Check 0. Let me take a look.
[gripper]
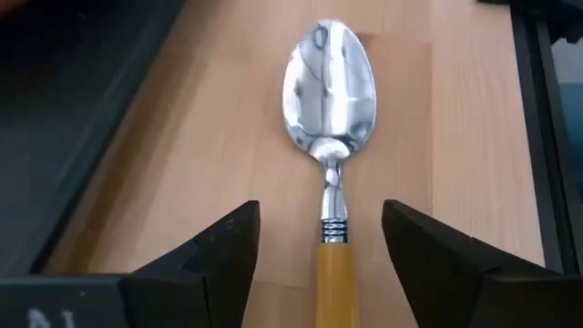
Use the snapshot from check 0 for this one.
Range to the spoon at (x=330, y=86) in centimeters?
12.2
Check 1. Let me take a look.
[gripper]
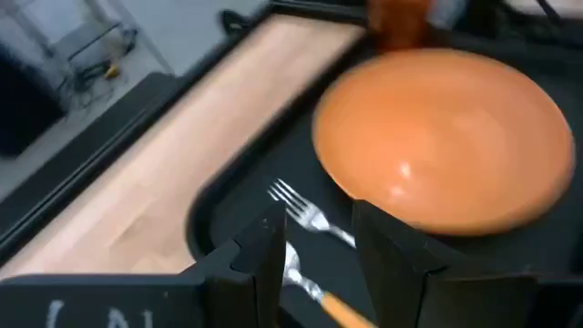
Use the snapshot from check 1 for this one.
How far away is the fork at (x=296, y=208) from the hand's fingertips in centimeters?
22.5
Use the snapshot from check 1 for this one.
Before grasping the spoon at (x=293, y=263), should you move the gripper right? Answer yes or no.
no
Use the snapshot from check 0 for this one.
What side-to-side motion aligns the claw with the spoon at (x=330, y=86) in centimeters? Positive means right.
+0.5
